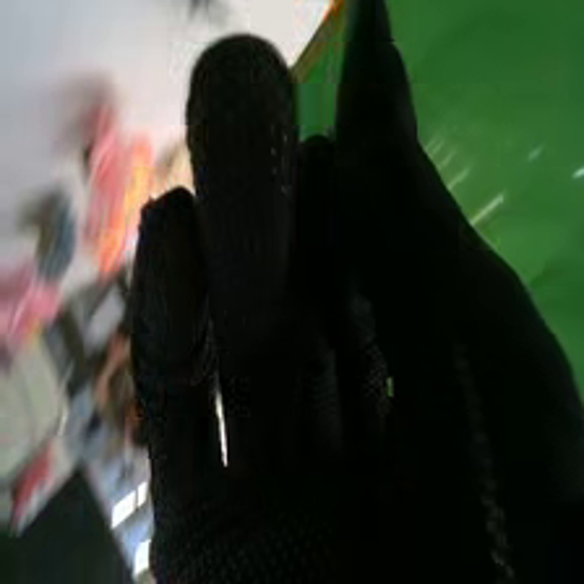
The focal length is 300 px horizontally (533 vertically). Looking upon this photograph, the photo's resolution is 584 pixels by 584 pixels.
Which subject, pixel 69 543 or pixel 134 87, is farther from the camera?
pixel 69 543

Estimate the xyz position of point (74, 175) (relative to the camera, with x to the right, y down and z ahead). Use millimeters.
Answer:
(-151, -44, 200)

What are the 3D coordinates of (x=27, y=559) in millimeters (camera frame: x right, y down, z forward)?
(-575, 326, 631)

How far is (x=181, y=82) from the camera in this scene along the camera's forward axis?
0.712ft

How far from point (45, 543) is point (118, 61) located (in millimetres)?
780

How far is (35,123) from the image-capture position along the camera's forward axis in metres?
0.15

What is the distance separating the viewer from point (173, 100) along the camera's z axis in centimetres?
22.5

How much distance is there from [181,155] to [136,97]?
9.0 centimetres

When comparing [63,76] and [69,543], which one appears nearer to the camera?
[63,76]

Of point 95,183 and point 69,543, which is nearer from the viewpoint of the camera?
point 95,183

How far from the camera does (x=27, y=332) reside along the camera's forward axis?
0.774 ft

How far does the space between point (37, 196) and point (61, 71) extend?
7.1 cm

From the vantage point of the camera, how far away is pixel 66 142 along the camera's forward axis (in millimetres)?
175

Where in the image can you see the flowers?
[116,189]

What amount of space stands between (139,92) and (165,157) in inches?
3.28

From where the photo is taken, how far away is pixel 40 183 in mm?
180

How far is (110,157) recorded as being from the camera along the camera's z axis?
0.17 metres

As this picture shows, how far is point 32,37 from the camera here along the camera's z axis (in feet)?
0.41
